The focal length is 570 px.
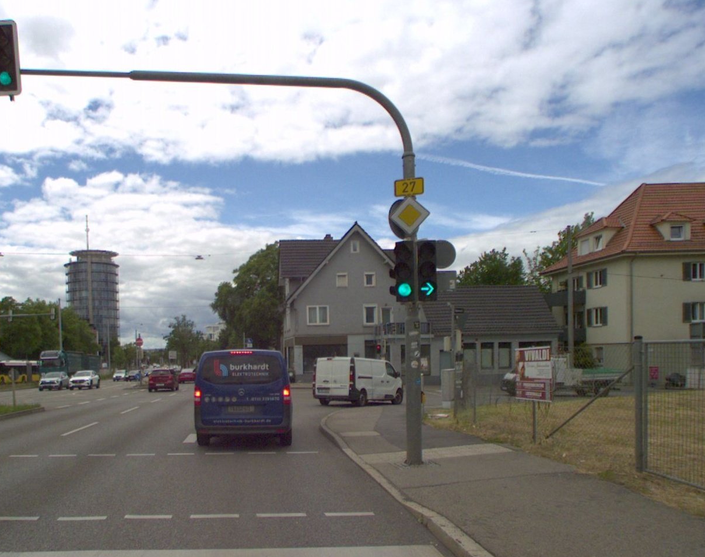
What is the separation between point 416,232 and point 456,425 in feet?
17.0

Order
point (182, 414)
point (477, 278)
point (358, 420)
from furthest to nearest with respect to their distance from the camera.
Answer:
point (477, 278), point (182, 414), point (358, 420)

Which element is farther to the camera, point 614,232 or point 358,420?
point 614,232

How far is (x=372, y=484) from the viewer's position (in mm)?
7305

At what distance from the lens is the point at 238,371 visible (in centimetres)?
994

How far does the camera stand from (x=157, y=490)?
6449 millimetres

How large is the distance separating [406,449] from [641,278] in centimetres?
4075

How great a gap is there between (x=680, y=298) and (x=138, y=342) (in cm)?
3937

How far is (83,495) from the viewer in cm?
606

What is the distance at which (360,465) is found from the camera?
27.7 feet

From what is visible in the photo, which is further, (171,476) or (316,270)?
(316,270)

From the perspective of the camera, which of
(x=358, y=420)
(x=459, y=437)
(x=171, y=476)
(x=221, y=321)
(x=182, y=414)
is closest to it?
(x=171, y=476)

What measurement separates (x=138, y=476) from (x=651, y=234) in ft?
150

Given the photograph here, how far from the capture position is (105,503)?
573cm

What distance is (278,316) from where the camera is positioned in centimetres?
5447

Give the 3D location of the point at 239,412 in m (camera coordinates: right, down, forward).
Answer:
(-2.04, 2.33, 9.68)

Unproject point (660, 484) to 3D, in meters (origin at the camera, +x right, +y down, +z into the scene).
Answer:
(3.29, 2.26, 6.68)

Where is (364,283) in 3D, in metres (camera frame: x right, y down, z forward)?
(0.56, 0.47, 45.03)

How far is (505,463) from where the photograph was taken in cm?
797

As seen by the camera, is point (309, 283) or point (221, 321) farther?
point (221, 321)

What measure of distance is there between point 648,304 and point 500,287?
31.2ft

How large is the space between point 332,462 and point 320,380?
44.0ft

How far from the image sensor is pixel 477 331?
41706 millimetres
